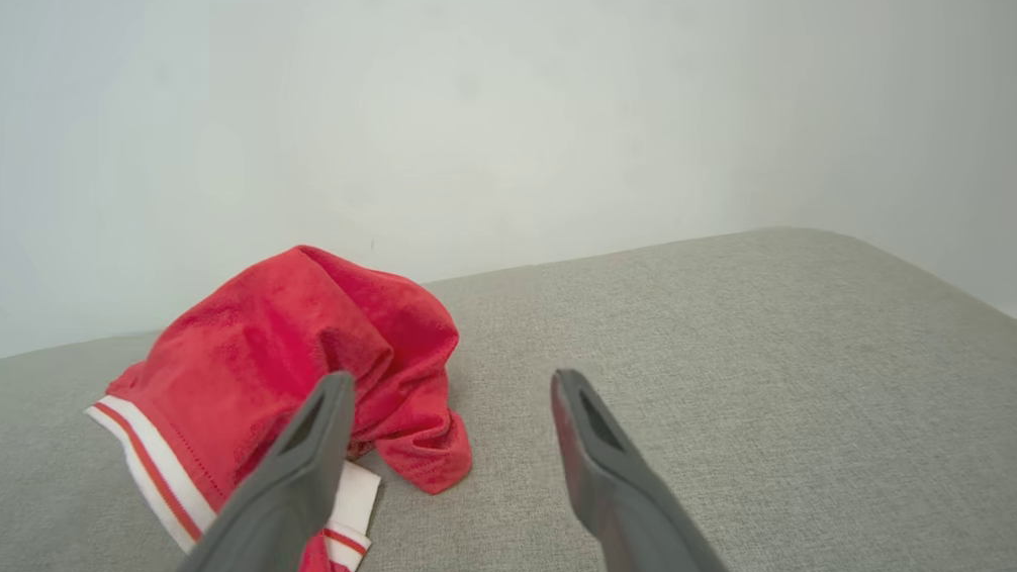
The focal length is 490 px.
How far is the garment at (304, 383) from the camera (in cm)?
21.7
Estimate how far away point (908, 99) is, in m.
0.58
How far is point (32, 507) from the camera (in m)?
0.30
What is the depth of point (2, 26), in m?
0.55
